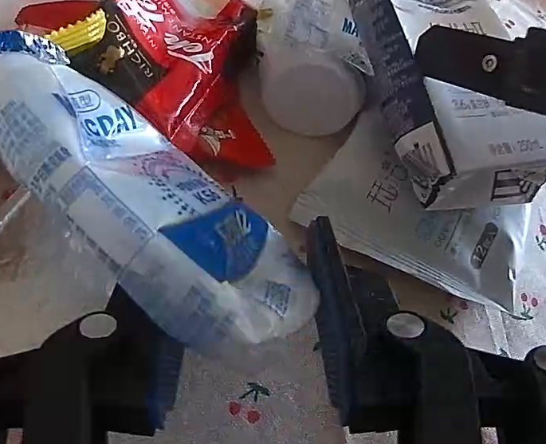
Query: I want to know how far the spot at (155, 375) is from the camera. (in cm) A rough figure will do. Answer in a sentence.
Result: The estimated depth of the spot at (155, 375) from the camera is 8 cm.
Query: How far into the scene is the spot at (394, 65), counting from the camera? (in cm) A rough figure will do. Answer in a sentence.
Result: Seen from the camera, the spot at (394, 65) lies at a depth of 17 cm.
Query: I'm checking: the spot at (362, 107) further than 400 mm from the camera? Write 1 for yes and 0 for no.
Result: 0
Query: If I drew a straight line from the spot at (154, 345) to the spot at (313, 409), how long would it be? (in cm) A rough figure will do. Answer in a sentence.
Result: The distance separating the spot at (154, 345) and the spot at (313, 409) is roughly 8 cm.
